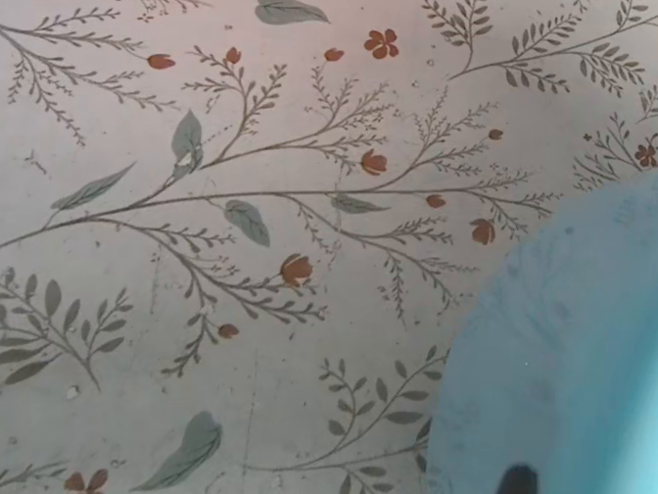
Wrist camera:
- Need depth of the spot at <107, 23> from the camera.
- approx. 32.1cm
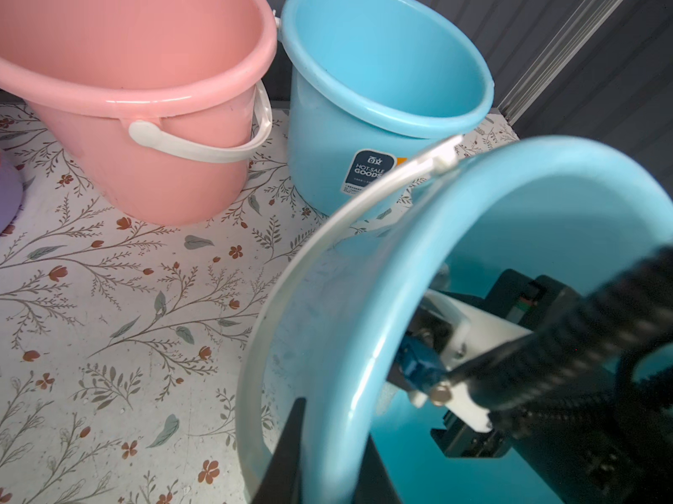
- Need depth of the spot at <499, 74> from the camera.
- approx. 60.4cm
